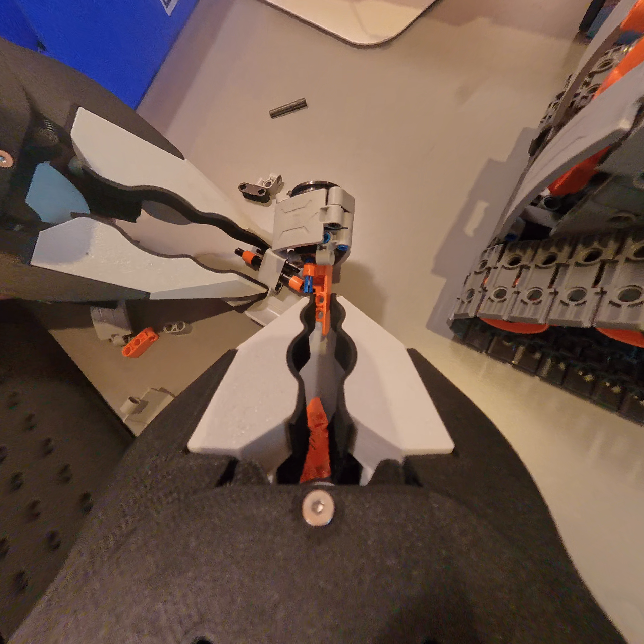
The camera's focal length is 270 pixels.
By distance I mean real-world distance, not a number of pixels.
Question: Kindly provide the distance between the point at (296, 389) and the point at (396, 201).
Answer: around 0.157 m

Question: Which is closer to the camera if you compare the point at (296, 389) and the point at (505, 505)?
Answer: the point at (505, 505)

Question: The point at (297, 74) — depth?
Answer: around 0.233 m

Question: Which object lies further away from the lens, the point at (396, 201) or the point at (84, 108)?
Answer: the point at (396, 201)

